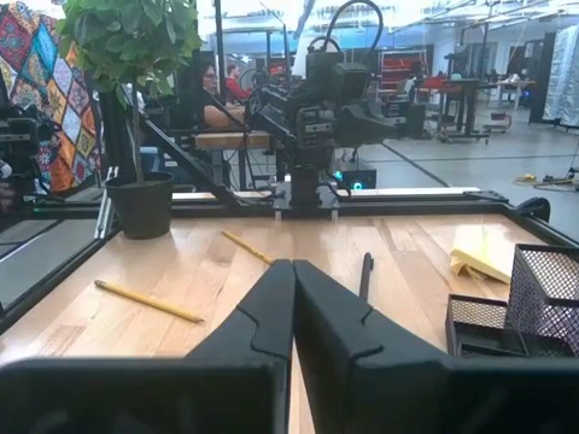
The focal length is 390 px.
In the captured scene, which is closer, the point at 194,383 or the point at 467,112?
the point at 194,383

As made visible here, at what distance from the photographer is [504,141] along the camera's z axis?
5257 mm

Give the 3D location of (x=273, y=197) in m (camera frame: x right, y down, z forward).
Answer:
(-0.036, -0.041, 0.805)

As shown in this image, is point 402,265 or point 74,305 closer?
point 74,305

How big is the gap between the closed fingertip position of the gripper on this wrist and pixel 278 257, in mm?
487

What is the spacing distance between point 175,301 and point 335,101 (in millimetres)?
377

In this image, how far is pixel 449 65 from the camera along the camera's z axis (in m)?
4.827

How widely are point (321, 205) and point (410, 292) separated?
0.980ft

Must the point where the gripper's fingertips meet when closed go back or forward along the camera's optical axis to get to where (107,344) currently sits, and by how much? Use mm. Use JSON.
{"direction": "forward", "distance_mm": 285}

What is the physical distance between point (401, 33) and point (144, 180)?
485.6 centimetres

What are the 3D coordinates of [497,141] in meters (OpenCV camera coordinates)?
(2.712, -0.988, 5.276)

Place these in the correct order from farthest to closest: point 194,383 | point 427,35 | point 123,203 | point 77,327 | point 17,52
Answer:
point 427,35 > point 17,52 > point 123,203 > point 77,327 > point 194,383

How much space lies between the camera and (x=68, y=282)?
523 mm

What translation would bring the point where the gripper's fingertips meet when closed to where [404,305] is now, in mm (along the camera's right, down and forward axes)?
(131, 85, 354)

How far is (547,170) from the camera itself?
13.171 ft

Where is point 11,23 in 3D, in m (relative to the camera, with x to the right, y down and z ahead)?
(-2.271, -1.583, 2.970)

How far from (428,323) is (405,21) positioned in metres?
5.015

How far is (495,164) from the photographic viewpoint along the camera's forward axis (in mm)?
4268

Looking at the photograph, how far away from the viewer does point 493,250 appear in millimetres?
605

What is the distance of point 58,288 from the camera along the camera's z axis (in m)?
0.508

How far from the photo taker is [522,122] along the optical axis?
530.1cm

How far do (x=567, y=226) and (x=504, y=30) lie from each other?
9.545 feet

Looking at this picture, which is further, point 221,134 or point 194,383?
point 221,134

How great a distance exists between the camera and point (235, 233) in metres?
0.690

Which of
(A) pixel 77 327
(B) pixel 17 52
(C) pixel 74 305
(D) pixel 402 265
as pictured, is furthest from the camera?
(B) pixel 17 52

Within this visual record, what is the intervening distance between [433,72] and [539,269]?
17.015 ft

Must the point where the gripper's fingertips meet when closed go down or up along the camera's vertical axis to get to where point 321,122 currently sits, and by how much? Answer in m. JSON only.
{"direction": "up", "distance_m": 0.156}
